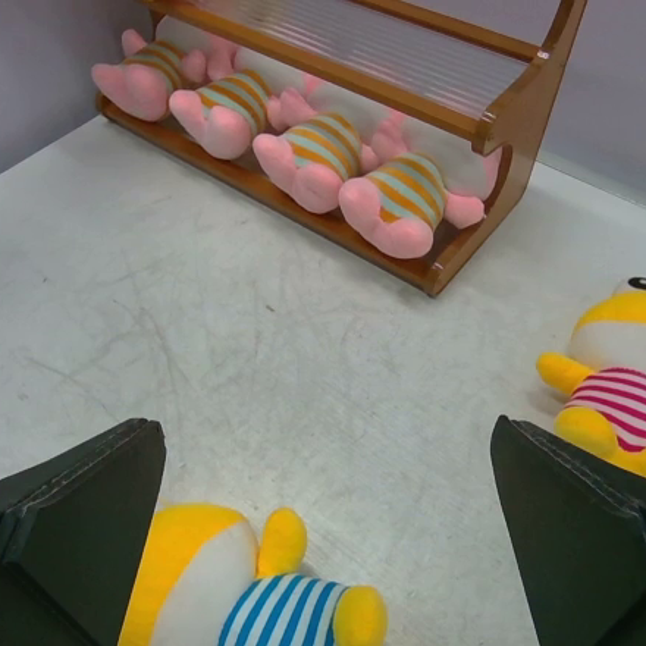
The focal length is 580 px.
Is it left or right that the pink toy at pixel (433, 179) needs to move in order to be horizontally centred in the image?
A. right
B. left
B.
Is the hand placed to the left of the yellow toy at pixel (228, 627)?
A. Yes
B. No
B.
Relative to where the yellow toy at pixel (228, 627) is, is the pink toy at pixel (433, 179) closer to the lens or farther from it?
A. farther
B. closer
A.
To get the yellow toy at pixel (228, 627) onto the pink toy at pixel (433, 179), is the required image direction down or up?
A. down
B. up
B.
